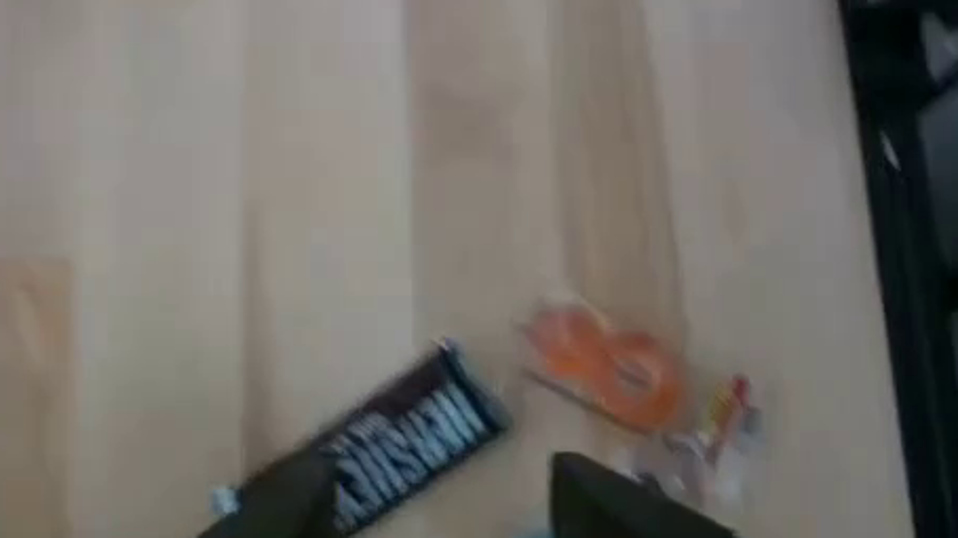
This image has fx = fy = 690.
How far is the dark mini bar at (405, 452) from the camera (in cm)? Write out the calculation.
Physical span: about 2.6 cm
Edge pixels: (367, 400), (428, 484)
Apparent span = sqrt((428 - 367)^2 + (484 - 400)^2) = 104 px
Depth = focal length * physical span / apparent span = 690 * 2.6 / 104 = 17.2 cm
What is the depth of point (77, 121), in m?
0.185
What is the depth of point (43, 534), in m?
0.169
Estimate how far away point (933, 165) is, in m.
0.210
